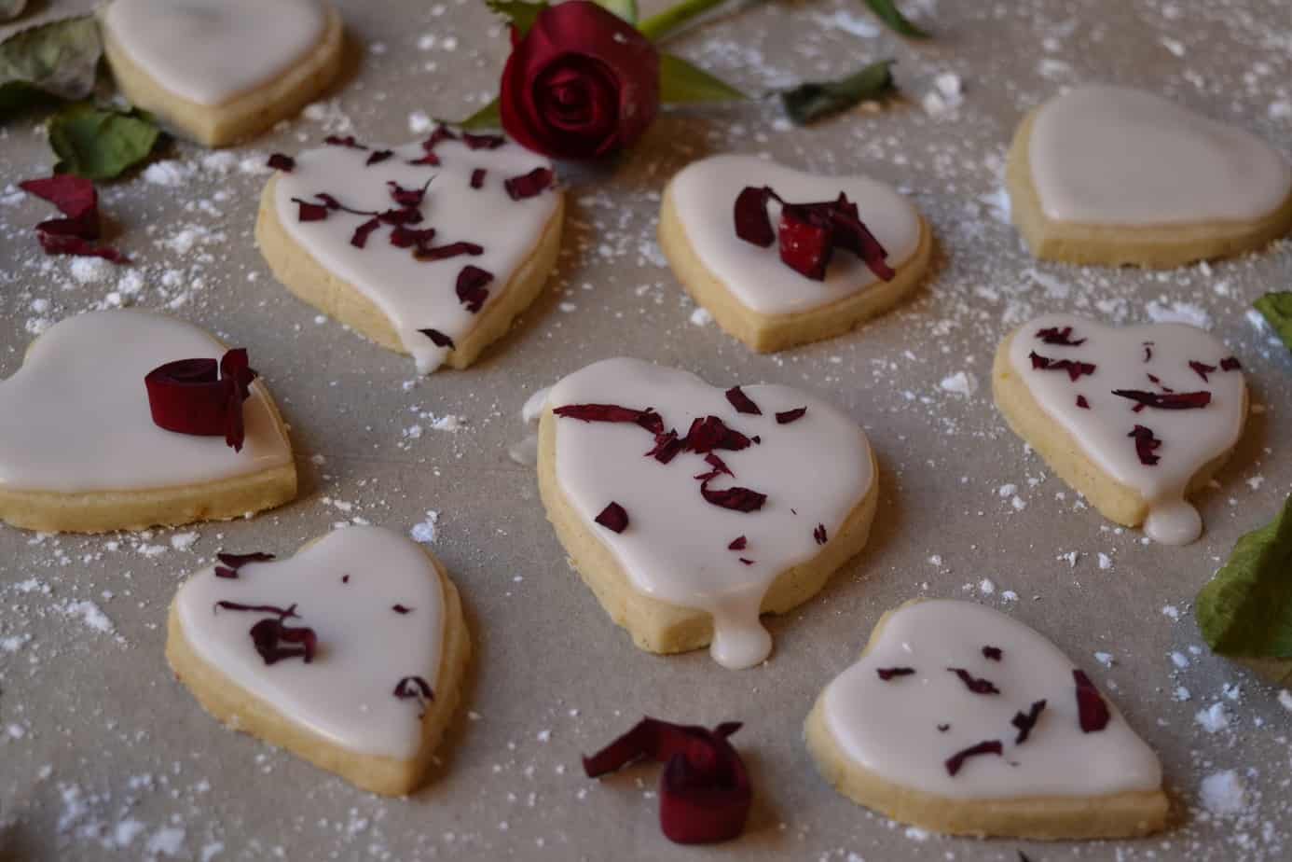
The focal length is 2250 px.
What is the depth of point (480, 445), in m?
0.466
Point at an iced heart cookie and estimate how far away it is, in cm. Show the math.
Location: (981, 731)
Edge pixels: (829, 685), (1164, 794)
Size in the image = sqrt((1164 - 829)^2 + (794 - 685)^2) = 352 px
Real size: about 6.4 cm
Distance from the camera = focal length * real size / size in the image = 2250 * 6.4 / 352 = 40.9 cm
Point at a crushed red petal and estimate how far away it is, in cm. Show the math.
Location: (686, 777)
Edge pixels: (622, 735), (747, 817)
Size in the image = sqrt((747 - 622)^2 + (817 - 735)^2) = 149 px
Real size: about 2.6 cm
Distance from the camera = focal length * real size / size in the image = 2250 * 2.6 / 149 = 39.3 cm
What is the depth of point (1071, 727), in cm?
41.2
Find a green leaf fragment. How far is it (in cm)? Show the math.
Location: (839, 93)
Edge pixels: (786, 110), (892, 76)
Size in the image = sqrt((892 - 786)^2 + (110 - 76)^2) = 111 px
Real size: about 2.8 cm
Distance from the camera = focal length * real size / size in the image = 2250 * 2.8 / 111 = 56.8 cm
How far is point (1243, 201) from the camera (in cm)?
52.1
